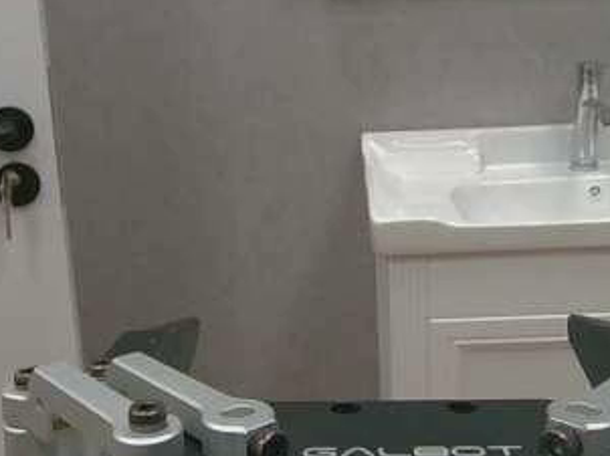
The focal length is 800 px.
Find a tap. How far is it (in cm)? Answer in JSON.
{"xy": [594, 114], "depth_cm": 138.5}
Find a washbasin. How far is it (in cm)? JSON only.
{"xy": [451, 190], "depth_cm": 133.3}
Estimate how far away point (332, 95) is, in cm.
146.2
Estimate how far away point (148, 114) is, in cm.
146.4
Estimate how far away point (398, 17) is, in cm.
143.3
